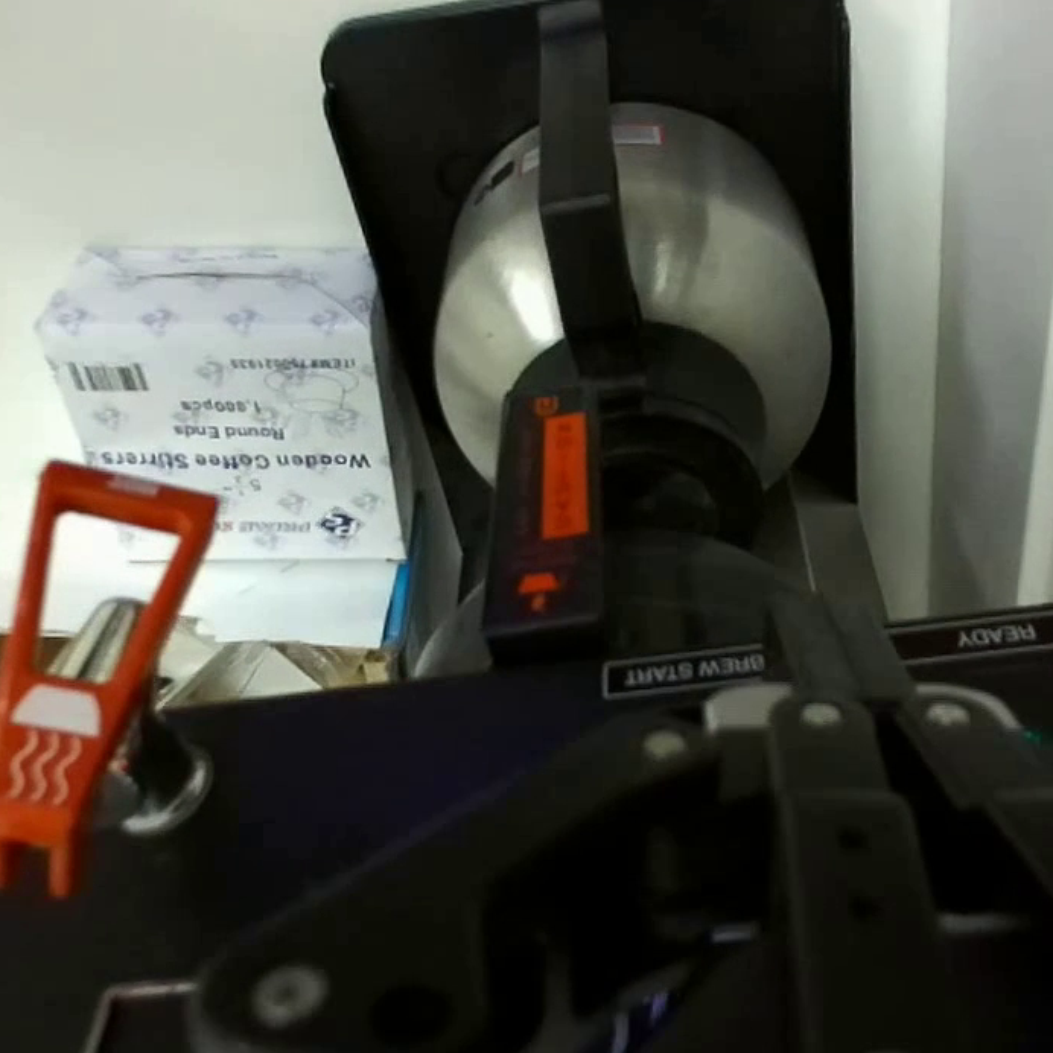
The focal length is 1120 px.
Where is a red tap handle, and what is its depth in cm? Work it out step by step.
Position in the image: (60, 715)
Opposite edges: (48, 854), (132, 478)
Apparent size = √((132 − 48)² + (854 − 478)²) = 385 px
Real size ≈ 5.9 cm
Depth = focal length × real size ÷ apparent size = 1120 × 5.9 ÷ 385 = 17.2 cm
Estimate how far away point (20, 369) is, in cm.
57.7
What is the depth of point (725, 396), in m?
0.402
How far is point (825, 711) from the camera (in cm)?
12.8
